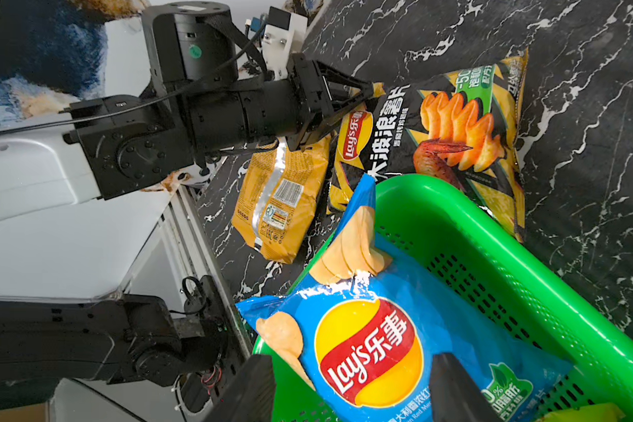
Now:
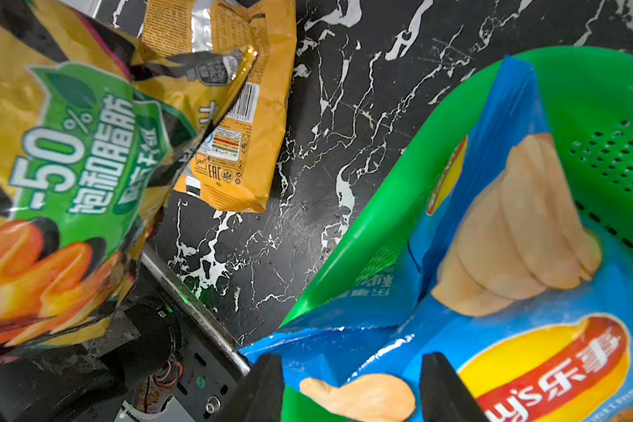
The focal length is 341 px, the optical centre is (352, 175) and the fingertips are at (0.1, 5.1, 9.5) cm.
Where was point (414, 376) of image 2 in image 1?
[299, 318]
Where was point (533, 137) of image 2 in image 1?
[362, 207]
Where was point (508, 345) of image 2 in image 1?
[343, 308]
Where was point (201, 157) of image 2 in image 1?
[264, 224]
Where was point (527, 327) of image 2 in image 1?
[350, 298]
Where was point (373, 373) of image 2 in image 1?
[281, 311]
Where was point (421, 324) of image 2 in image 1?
[303, 286]
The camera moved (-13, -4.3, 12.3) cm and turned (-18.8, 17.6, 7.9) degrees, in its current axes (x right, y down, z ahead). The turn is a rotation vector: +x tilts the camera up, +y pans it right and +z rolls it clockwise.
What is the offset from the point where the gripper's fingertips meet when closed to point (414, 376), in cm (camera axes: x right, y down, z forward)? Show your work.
Same point in image 1: (299, 318)
Lens distortion: small
Without the rotation = (299, 318) rotated by (18.8, -17.6, -7.9) degrees = (205, 218)
Shift in x = 205 - 414 = -209 px
Pixels from centre = 205 - 352 = -147 px
Depth = (focal length * move right - pixels from centre * move ahead) / shift = (341 * (-13) - (-147) * 12.3) / (-209) = (-4433 - (-1808.1)) / (-209) = -2624.9 / (-209) = 12.6 cm
Right of the camera: about 2.3 cm
Down from the camera: about 7.0 cm
Offset = (right, down, depth) - fingertips = (2.3, 7.0, 12.6) - (0.1, 5.1, 9.5) = (2.2, 1.9, 3.1) cm
Between the fingers? no
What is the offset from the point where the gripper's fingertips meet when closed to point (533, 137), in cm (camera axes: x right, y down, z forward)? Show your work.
Same point in image 1: (362, 207)
Lens distortion: small
Without the rotation = (362, 207) rotated by (18.8, -17.6, -7.9) degrees = (250, 98)
Shift in x = 250 - 533 = -283 px
Pixels from centre = 250 - 352 = -102 px
Depth = (focal length * move right - pixels from centre * move ahead) / shift = (341 * (-13) - (-102) * 12.3) / (-283) = (-4433 - (-1254.6)) / (-283) = -3178.4 / (-283) = 11.2 cm
Right of the camera = (x - centre x) * depth / focal length = (533 - 352) * 11.2 / 341 = 5.9 cm
Down from the camera = (y - centre y) * depth / focal length = (137 - 175) * 11.2 / 341 = -1.2 cm
Offset = (right, down, depth) - fingertips = (5.9, -1.2, 11.2) - (0.1, 5.1, 9.5) = (5.8, -6.3, 1.7) cm
Between the fingers? no
